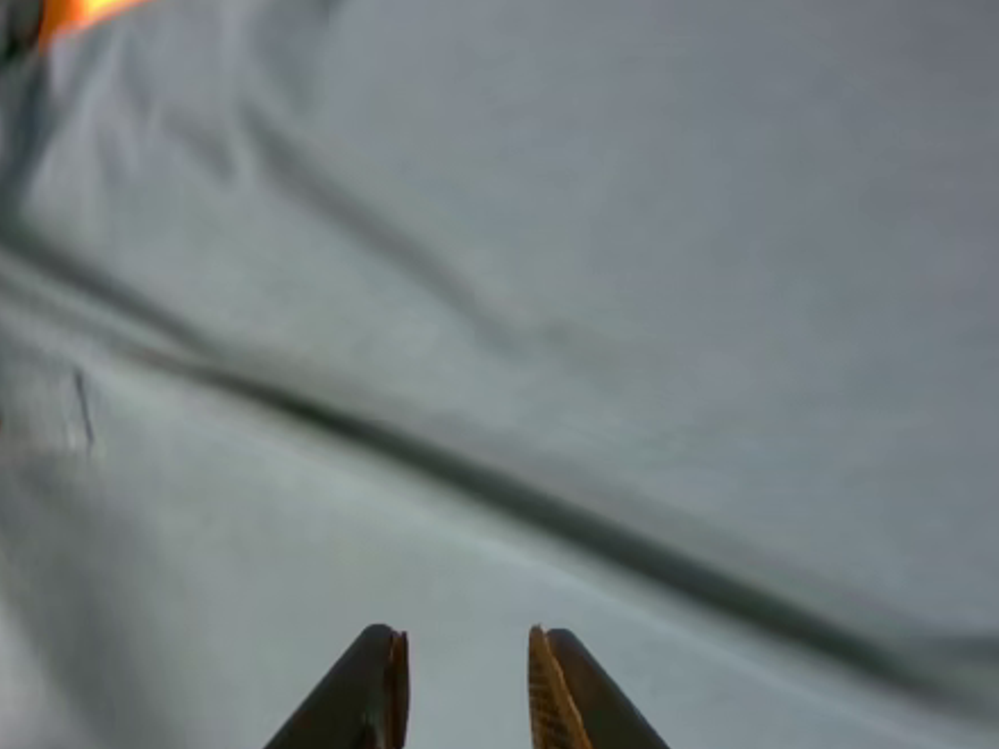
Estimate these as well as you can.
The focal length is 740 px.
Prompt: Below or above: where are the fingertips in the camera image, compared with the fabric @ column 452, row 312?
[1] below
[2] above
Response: [1]

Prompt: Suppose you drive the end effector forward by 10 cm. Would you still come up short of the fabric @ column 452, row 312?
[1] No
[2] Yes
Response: [2]

